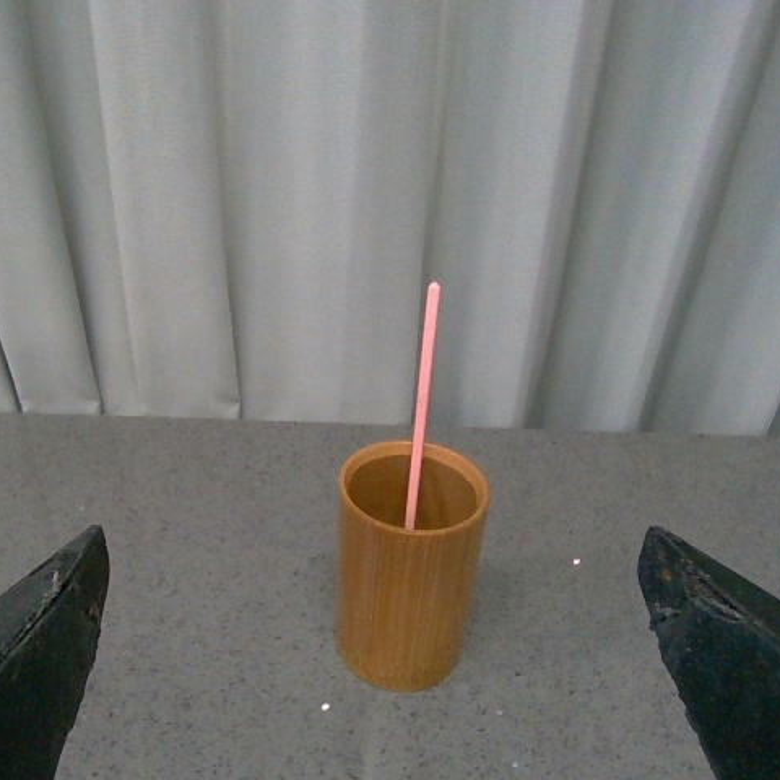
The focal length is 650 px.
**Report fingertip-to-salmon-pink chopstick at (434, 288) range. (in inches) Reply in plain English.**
That's about 11.7 inches.

